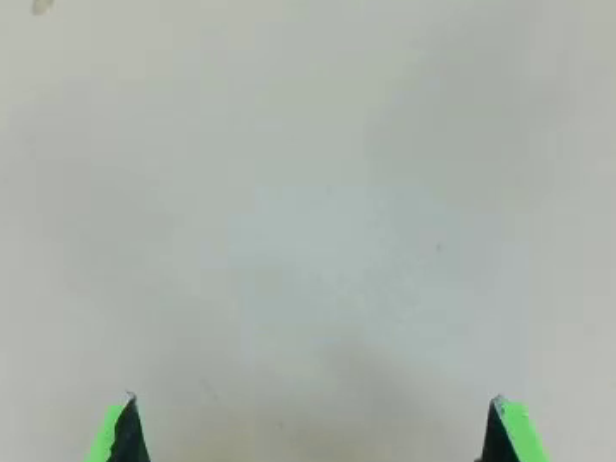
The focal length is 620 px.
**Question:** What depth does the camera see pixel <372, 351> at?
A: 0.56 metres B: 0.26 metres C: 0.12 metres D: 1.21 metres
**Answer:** B

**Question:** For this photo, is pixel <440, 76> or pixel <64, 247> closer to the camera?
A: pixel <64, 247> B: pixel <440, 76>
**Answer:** A

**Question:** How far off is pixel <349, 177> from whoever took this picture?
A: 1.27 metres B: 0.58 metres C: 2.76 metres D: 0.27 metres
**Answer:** D

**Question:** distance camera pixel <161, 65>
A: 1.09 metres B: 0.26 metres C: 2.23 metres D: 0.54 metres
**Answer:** B

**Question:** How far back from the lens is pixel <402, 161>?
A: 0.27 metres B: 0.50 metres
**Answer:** A

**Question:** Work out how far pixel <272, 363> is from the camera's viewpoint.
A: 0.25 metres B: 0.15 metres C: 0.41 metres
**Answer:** A

